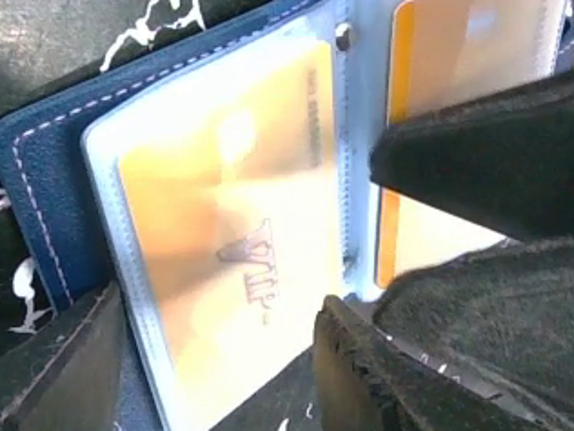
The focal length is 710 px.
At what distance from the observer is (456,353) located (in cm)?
12.8

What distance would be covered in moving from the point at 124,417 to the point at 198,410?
0.059ft

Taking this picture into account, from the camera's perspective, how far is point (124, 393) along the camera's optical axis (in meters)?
0.163

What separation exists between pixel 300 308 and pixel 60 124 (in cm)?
8.5

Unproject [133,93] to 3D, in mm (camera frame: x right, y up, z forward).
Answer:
(-28, 22, 128)

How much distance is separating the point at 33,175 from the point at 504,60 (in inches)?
4.75

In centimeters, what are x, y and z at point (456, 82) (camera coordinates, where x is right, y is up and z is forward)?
(4.1, 3.2, 17.7)

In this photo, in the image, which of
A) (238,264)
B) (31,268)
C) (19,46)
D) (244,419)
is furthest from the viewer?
(244,419)

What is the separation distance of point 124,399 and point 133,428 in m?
0.012

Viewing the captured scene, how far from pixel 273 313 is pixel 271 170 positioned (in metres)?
0.041

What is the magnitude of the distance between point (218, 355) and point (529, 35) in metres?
0.111

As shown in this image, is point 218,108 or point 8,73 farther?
point 218,108

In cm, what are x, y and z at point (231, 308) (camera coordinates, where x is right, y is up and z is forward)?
(-1.3, -2.1, 16.3)

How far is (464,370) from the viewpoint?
131mm

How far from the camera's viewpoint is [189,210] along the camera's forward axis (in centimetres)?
14.1

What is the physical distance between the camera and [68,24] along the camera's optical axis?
0.115 metres

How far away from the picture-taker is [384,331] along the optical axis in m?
0.129

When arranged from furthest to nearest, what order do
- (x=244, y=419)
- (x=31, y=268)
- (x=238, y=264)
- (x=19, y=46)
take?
(x=244, y=419) > (x=238, y=264) > (x=31, y=268) > (x=19, y=46)

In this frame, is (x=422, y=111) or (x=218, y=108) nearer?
(x=218, y=108)

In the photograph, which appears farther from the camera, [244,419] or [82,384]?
[244,419]

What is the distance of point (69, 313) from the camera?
0.414 ft

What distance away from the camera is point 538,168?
0.545 ft

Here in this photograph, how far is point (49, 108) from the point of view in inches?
4.70
